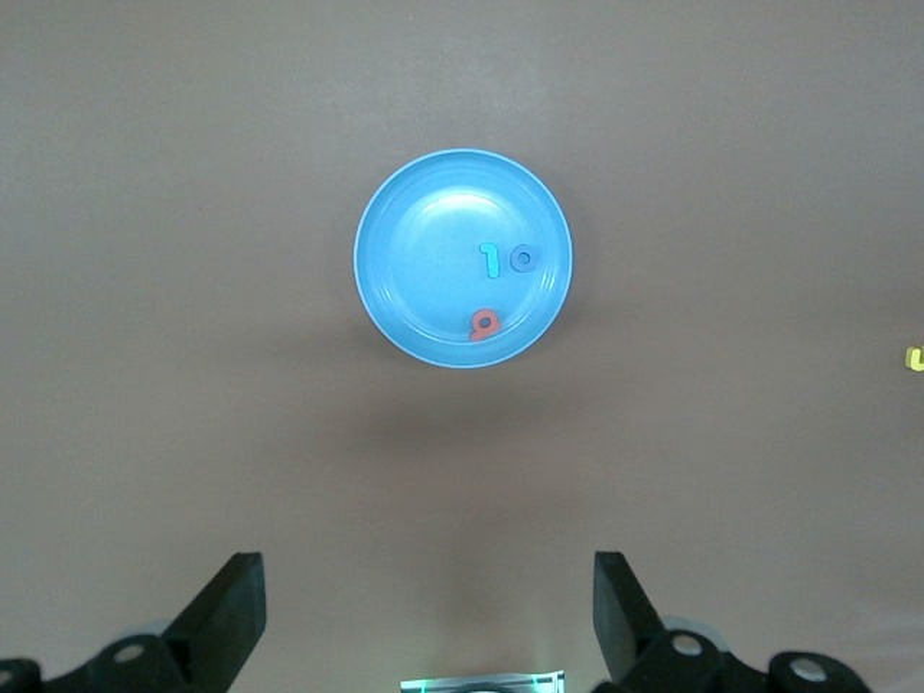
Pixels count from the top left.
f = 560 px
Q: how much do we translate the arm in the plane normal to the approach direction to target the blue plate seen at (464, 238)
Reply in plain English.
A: Needs 7 millimetres right and 136 millimetres up to point at the blue plate seen at (464, 238).
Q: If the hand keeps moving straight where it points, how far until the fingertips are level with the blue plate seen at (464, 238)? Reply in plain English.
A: About 370 millimetres along the axis.
